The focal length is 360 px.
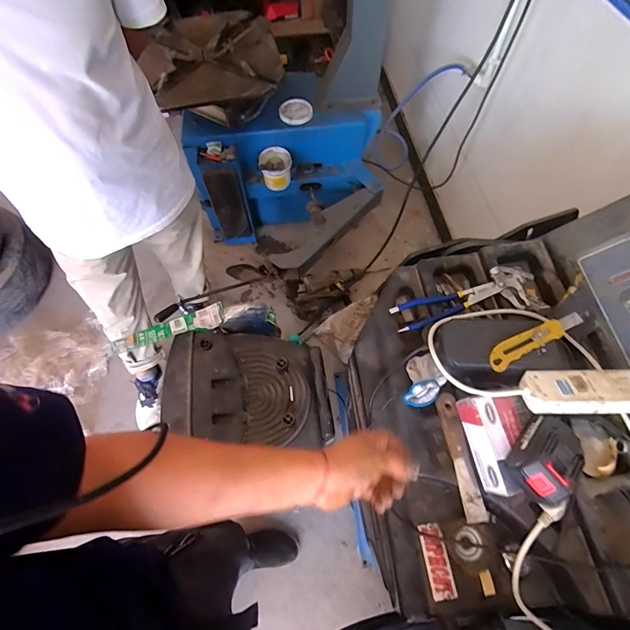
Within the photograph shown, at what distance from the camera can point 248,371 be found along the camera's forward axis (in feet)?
2.73

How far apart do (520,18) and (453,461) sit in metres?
1.20

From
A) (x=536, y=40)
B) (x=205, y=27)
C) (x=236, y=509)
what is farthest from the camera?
(x=205, y=27)

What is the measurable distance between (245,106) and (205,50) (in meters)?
0.27

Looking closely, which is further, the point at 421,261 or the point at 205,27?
the point at 205,27

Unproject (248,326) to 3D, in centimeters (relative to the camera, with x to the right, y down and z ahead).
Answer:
(-17.1, 3.0, 93.8)

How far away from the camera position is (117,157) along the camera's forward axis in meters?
0.71

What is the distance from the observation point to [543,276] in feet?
2.29

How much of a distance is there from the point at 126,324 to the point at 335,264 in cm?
98.5

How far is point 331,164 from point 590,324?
1173 mm

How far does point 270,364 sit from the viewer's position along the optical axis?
2.717 ft

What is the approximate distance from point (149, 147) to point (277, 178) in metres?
0.70

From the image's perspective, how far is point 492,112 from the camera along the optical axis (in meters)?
1.22

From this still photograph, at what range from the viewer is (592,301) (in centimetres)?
61.8

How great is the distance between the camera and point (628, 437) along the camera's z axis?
0.55 m

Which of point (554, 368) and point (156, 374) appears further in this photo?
point (156, 374)

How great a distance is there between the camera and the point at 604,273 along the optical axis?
619mm

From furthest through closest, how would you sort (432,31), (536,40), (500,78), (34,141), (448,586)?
(432,31) > (500,78) > (536,40) > (34,141) > (448,586)

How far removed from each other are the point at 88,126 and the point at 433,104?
145.7 centimetres

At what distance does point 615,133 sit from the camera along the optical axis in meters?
0.84

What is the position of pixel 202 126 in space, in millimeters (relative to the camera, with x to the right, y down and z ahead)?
(-423, -708, 1361)

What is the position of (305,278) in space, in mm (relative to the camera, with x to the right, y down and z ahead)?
(-42, -157, 1574)

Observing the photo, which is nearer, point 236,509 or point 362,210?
point 236,509
